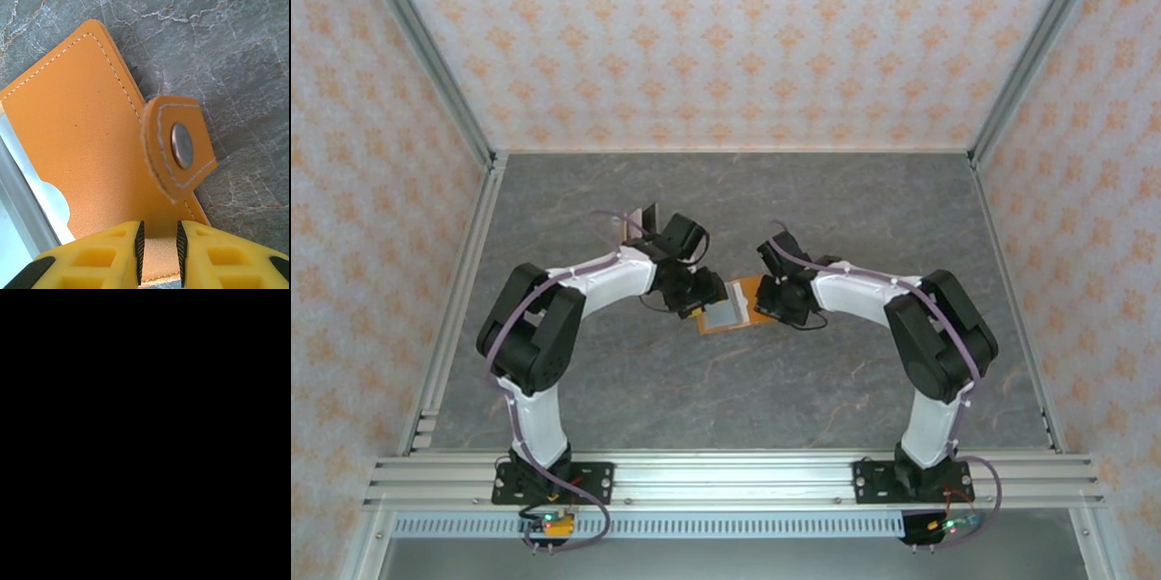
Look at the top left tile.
How much left-right adjustment before the fingers are lined up with the cover at column 81, row 138?

31 mm left.

How much do the fingers need to go left or right to get in line with the snap strap at column 179, row 147?

5 mm right.

Where does the cover at column 81, row 138 lie vertically with respect to the gripper's line of approach, according to the wrist camera?

34 mm up.

